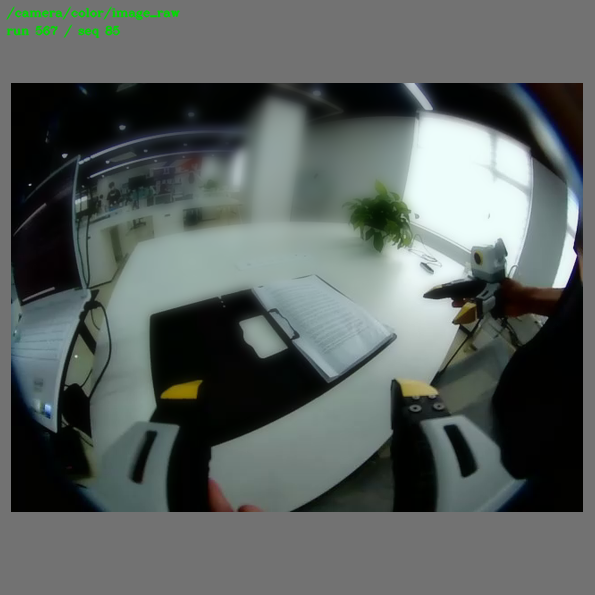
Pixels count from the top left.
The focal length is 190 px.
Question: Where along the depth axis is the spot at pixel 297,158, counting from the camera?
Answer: roughly 96.2in

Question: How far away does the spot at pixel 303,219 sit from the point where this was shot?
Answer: roughly 139.6in

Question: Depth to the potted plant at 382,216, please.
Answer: roughly 32.1in

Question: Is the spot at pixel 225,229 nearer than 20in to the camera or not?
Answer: no

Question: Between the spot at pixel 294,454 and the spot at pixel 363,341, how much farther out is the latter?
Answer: roughly 6.8in

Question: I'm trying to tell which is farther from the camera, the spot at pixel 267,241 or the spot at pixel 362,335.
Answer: the spot at pixel 267,241

